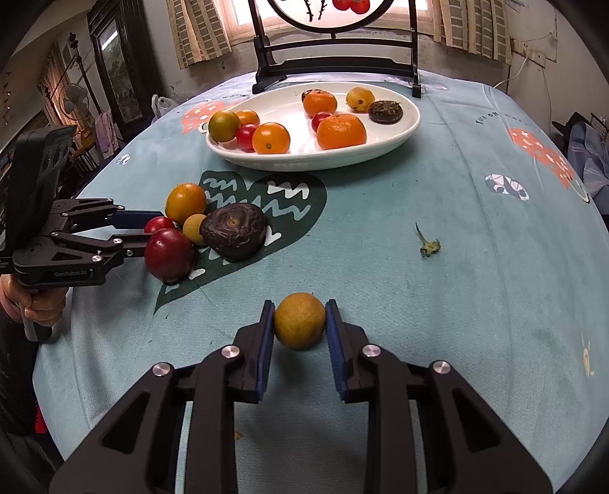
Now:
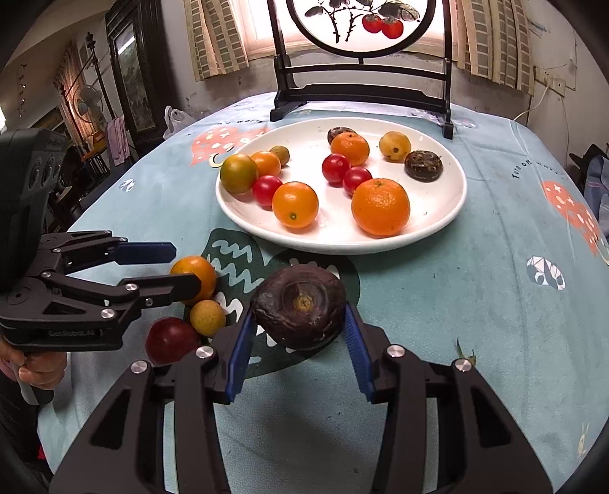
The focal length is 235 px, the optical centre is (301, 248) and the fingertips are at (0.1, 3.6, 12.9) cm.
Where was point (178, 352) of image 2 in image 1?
[170, 253]
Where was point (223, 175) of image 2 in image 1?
[211, 128]
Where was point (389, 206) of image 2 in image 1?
[346, 131]
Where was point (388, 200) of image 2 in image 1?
[346, 127]
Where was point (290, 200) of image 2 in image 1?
[266, 135]
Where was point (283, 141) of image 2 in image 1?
[264, 104]
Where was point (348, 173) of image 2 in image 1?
[315, 117]
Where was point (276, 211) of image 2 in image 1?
[255, 146]
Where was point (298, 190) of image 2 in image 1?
[273, 128]
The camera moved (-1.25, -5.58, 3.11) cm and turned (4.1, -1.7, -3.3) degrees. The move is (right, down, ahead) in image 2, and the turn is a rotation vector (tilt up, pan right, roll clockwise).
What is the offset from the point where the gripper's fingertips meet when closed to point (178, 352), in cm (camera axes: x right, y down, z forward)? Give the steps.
Same point in image 1: (170, 253)
Lens distortion: too large to triangulate
Depth ≈ 12.2 cm
Right of the camera ≈ -7.8 cm
Down from the camera ≈ 6.5 cm
Offset = (right, down, depth) − fingertips = (-7.8, 6.5, 12.2) − (0.1, 3.6, 12.9) = (-7.9, 2.9, -0.7) cm
If I closed now, would that point be between the fingertips? no
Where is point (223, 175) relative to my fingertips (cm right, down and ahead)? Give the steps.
Same point in image 1: (211, 128)
Lens distortion: too large to triangulate
Depth ≈ 20.7 cm
Right of the camera ≈ -7.5 cm
Down from the camera ≈ -7.0 cm
Offset = (right, down, depth) − fingertips = (-7.5, -7.0, 20.7) − (0.1, 3.6, 12.9) = (-7.6, -10.6, 7.8) cm
If I closed now, would that point be between the fingertips? no
